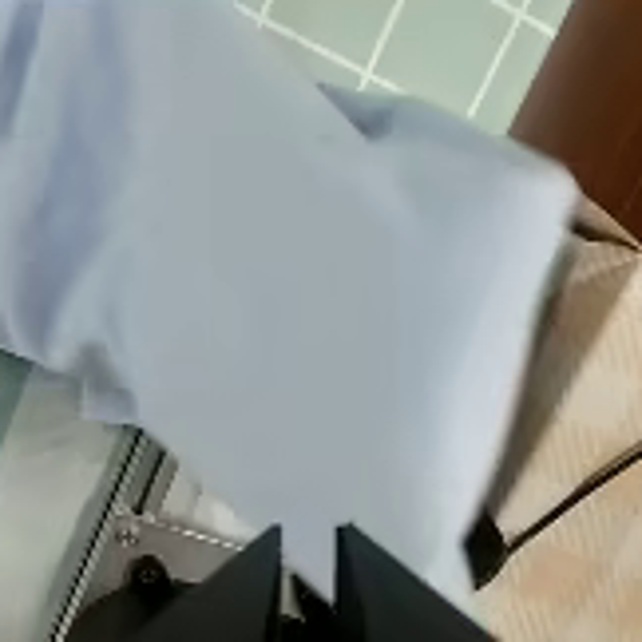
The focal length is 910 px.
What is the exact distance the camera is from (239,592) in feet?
0.50

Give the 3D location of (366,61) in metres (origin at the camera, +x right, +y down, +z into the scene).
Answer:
(0.021, -0.117, 0.420)

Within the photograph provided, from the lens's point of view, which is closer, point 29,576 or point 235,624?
point 235,624

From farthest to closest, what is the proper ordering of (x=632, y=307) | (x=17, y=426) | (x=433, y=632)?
(x=632, y=307), (x=17, y=426), (x=433, y=632)

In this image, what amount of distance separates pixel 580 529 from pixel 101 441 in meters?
0.47

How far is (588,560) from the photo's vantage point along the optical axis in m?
0.76

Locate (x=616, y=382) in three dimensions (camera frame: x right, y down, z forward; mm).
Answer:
(232, 49, 719)

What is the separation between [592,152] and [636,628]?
856 millimetres

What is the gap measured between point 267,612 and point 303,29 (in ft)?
1.02

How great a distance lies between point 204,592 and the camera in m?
0.15

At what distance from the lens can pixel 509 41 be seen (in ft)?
1.41

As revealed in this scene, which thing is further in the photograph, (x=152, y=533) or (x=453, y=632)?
(x=152, y=533)

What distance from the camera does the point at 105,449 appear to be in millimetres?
417

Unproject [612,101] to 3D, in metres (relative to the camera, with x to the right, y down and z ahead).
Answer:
(0.448, -0.337, 1.434)

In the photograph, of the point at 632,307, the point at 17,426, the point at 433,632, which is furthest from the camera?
the point at 632,307

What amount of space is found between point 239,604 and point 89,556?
305 millimetres

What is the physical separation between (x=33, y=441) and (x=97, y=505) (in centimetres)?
4.5

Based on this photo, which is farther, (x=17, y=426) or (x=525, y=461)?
(x=525, y=461)

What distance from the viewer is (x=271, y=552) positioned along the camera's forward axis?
174mm

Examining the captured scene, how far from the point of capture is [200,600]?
14.9 cm

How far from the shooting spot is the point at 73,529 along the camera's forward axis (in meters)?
0.42

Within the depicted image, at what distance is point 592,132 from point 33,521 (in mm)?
1227

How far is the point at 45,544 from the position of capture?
1.376ft
